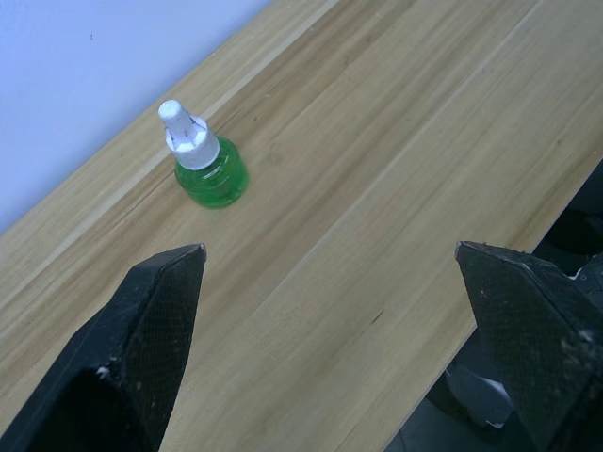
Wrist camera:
point [330, 202] vs point [371, 58] closest: Point [330, 202]
point [512, 51] z distance from camera: 27.3 centimeters
which farther point [299, 172] or point [281, 360]: Point [299, 172]
point [371, 58] ↔ point [273, 437] distance: 26.7 centimeters
